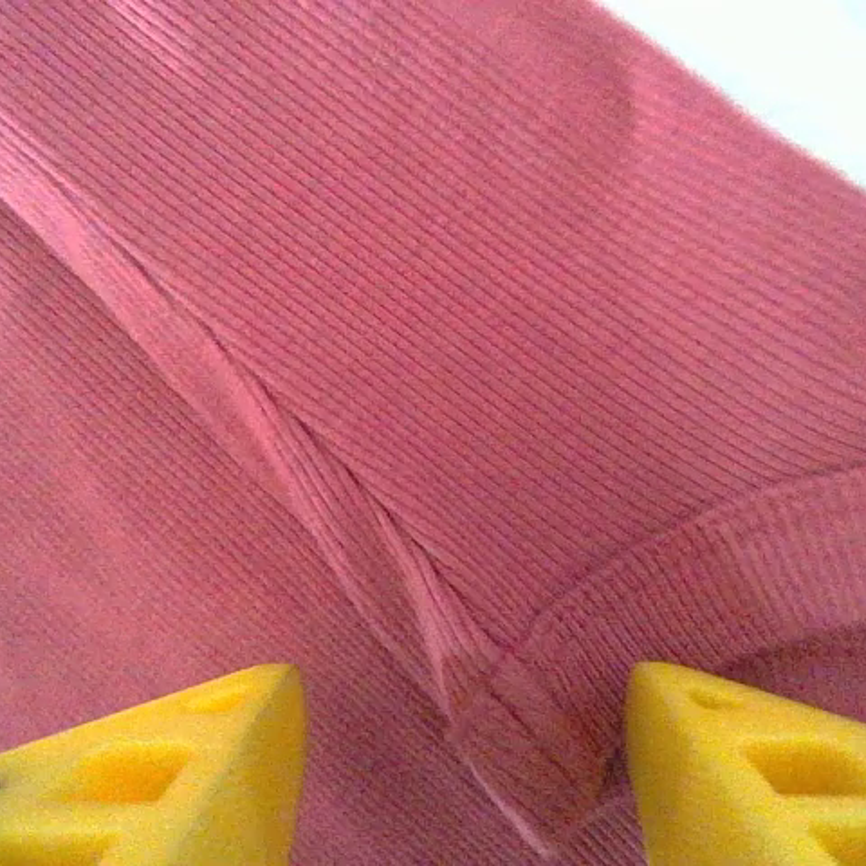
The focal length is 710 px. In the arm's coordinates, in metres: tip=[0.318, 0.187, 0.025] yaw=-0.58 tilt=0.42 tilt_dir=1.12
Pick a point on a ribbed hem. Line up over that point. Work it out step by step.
Ribbed hem: pixel (717, 590)
Where the gripper would land: (467, 680)
Offset right in the picture ≈ 0.033 m
Offset up in the picture ≈ 0.014 m
Picture right, in the arm's axes = (cos(yaw), sin(yaw)) = (cos(-0.58), sin(-0.58)) = (0.836, -0.548)
Picture up, in the arm's axes = (-sin(yaw), cos(yaw)) = (0.548, 0.836)
Move = offset right × picture right + offset up × picture up = 0.033 × (0.836, -0.548) + 0.014 × (0.548, 0.836) = (0.035, -0.006) m
New position = tip + move = (0.318, 0.187) + (0.035, -0.006) = (0.353, 0.181) m
Length of the move = √(0.035² + (-0.006)²) = 0.036 m
Lined up to begin with (within 0.02 m)? 0.036 ≥ 0.02, so no
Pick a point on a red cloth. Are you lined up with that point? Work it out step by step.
Red cloth: pixel (408, 350)
Where the gripper would land: (467, 680)
Offset right in the picture ≈ -0.008 m
Offset up in the picture ≈ 0.047 m
Picture right, in the arm's axes = (cos(yaw), sin(yaw)) = (cos(-0.58), sin(-0.58)) = (0.836, -0.548)
Picture up, in the arm's axes = (-sin(yaw), cos(yaw)) = (0.548, 0.836)
Move = offset right × picture right + offset up × picture up = -0.008 × (0.836, -0.548) + 0.047 × (0.548, 0.836) = (0.019, 0.044) m
New position = tip + move = (0.318, 0.187) + (0.019, 0.044) = (0.337, 0.231) m
Length of the move = √(0.019² + 0.044²) = 0.048 m
Lined up (within 0.02 m)? 0.048 ≥ 0.02, so no
